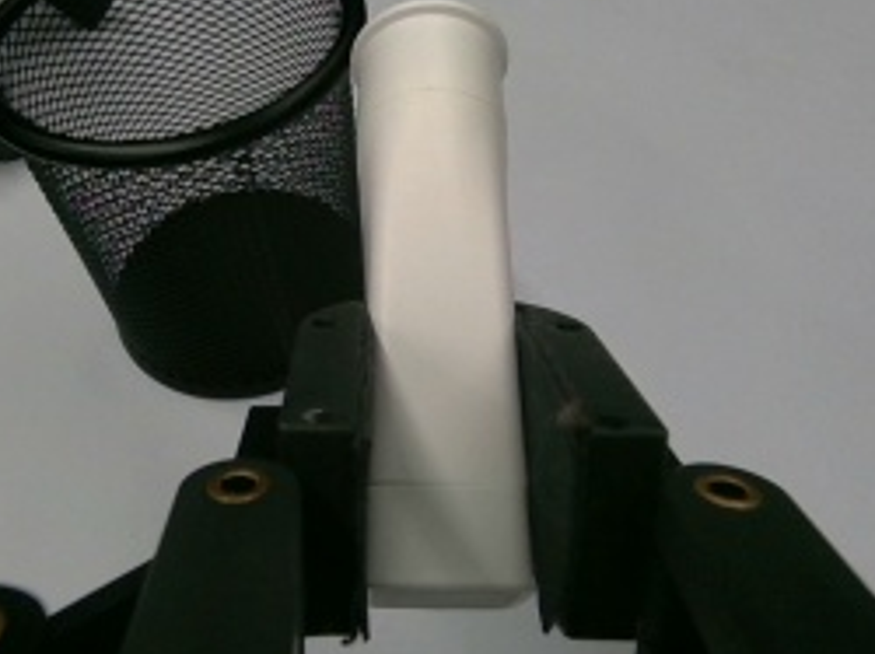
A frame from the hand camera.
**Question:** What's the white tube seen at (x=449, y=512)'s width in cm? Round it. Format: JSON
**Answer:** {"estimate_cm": 2}

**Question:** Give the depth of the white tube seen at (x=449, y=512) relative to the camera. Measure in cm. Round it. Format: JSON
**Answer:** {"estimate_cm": 8}

